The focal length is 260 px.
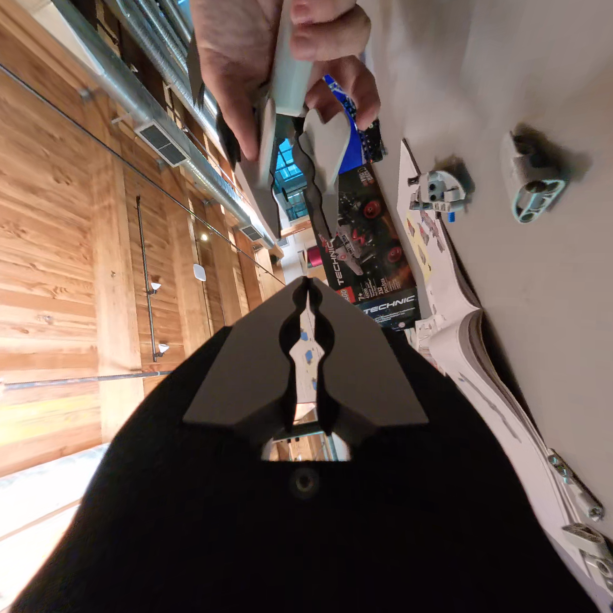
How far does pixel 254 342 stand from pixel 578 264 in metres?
0.14

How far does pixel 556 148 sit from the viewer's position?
0.348ft

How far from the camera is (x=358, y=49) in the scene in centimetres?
17.1

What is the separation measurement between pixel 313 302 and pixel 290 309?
0.060ft

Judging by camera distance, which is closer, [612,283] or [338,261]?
[612,283]

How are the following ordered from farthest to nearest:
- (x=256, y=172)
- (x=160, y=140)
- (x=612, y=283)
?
(x=160, y=140)
(x=256, y=172)
(x=612, y=283)

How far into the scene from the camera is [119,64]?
2.90 meters

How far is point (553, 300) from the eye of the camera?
13.4 centimetres

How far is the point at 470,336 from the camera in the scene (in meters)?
0.22

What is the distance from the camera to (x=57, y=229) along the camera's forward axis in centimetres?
259.9

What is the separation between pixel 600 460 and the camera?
136mm

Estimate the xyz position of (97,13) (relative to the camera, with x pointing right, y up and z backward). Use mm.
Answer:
(-3051, 4282, -3755)

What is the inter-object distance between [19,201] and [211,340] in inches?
140.86

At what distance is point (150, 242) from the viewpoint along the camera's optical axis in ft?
12.52

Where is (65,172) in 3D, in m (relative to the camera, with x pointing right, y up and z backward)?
(-2.681, 1.489, -2.859)

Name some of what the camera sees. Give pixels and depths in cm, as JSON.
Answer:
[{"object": "small grey assembly", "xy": [437, 192], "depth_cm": 20.4}, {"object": "open instruction booklet", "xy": [464, 335], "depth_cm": 21.7}, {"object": "black lego box", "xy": [368, 262], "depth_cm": 45.6}]

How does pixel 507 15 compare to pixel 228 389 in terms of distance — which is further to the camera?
pixel 507 15

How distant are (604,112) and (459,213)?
0.12m
